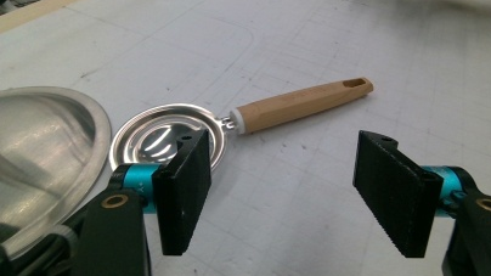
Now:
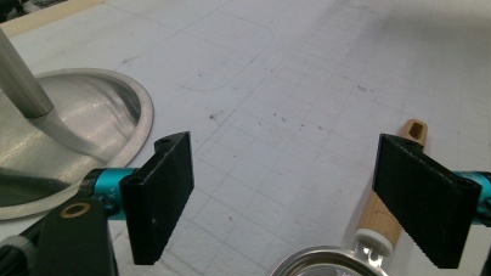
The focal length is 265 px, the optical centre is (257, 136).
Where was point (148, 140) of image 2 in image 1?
[104, 170]
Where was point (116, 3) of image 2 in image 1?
[78, 6]
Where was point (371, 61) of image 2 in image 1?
[362, 62]
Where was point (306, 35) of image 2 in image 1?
[290, 35]
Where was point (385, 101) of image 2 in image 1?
[379, 110]
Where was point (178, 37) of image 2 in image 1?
[145, 43]
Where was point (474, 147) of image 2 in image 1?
[480, 162]
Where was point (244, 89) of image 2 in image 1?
[218, 103]
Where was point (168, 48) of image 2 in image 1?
[134, 57]
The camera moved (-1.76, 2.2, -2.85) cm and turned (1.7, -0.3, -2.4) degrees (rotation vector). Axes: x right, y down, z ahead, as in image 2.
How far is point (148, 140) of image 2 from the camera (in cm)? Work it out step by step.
In image 1: (104, 170)
Lens distortion: small
With the camera's turn undone = (104, 170) rotated by (-1.7, 0.3, 2.4) degrees = (104, 171)
Disparity in x = 104 - 148 = -44 px
Pixels from centre = 104 - 257 = -153 px
Depth = (focal length * move right - pixels from centre * move ahead) / disparity = (265 * (-1.76) - (-153) * (-2.85)) / (-44) = (-466.4 - 436.05) / (-44) = -902.45 / (-44) = 20.5 cm
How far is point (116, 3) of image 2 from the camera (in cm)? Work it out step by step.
In image 1: (78, 6)
Lens distortion: small
With the camera's turn undone = (78, 6) rotated by (-1.7, 0.3, 2.4) degrees = (88, 9)
Disparity in x = 88 - 116 = -28 px
Pixels from centre = 88 - 257 = -169 px
Depth = (focal length * move right - pixels from centre * move ahead) / disparity = (265 * (-1.76) - (-169) * (-2.85)) / (-28) = (-466.4 - 481.65) / (-28) = -948.05 / (-28) = 33.9 cm
